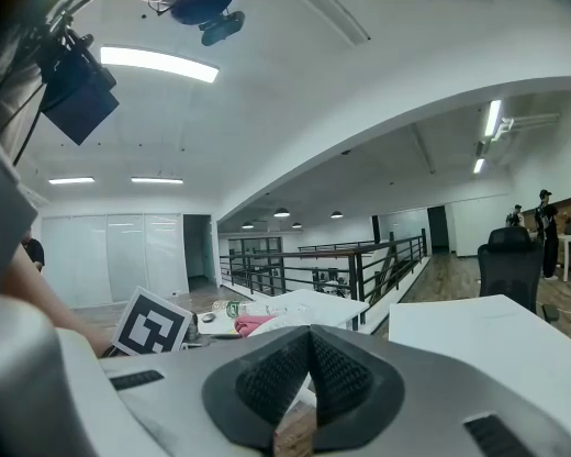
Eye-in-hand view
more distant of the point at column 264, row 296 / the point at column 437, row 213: the point at column 437, row 213
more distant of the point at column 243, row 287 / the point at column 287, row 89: the point at column 243, row 287
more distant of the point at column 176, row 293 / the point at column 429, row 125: the point at column 176, row 293
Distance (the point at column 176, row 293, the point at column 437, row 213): 846 centimeters
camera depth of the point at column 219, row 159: 421 centimeters
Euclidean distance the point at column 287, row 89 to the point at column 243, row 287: 424 centimeters
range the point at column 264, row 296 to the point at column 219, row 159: 360 centimeters
